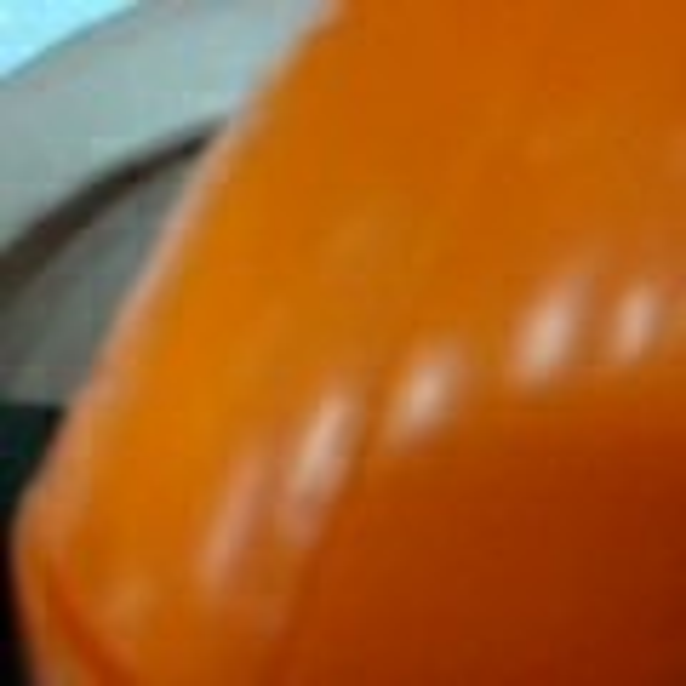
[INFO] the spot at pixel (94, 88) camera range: 3.0 in.
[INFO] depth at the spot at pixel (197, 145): 3.2 in.
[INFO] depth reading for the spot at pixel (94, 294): 3.5 in.
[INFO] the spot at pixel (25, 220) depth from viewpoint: 3.1 in.
